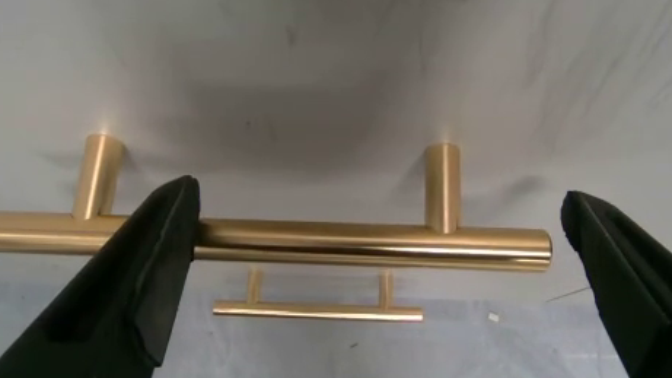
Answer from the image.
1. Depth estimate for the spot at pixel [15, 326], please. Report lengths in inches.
21.3 in
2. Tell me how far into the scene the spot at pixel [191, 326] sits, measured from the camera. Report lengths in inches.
20.8 in
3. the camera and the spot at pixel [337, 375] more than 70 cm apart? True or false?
False
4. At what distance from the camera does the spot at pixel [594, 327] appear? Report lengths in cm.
50.0 cm
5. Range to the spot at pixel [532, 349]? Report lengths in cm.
49.6 cm
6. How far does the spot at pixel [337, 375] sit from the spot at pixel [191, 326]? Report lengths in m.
0.172 m
